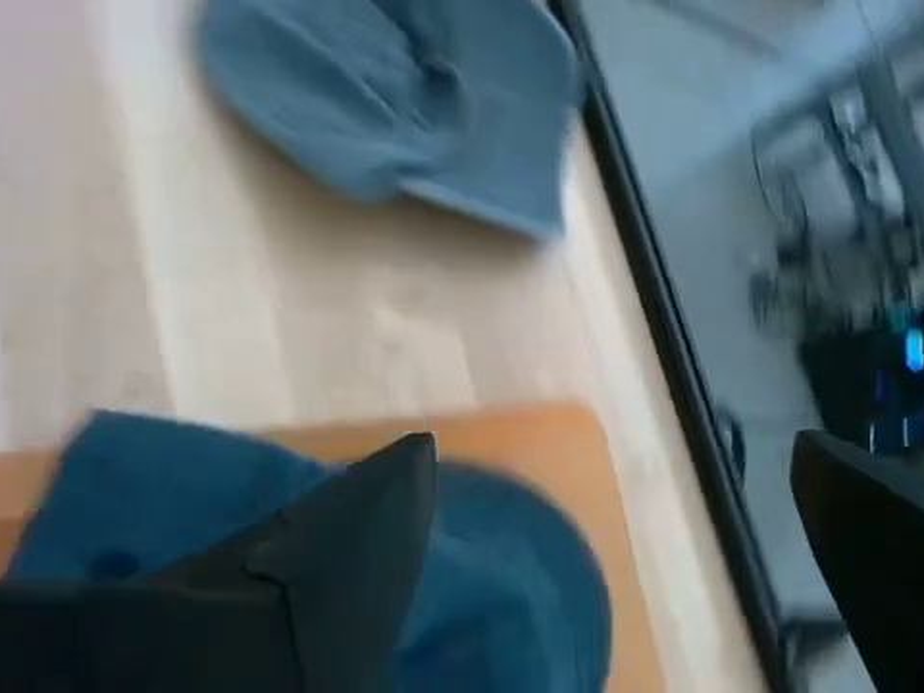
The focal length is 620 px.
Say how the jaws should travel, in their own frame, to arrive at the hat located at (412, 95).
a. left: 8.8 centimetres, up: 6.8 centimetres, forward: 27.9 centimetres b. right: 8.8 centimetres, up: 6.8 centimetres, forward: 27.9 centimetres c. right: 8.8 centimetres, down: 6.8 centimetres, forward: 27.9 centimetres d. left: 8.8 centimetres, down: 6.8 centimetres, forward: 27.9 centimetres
a
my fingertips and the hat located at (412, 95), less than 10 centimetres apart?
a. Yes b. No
b
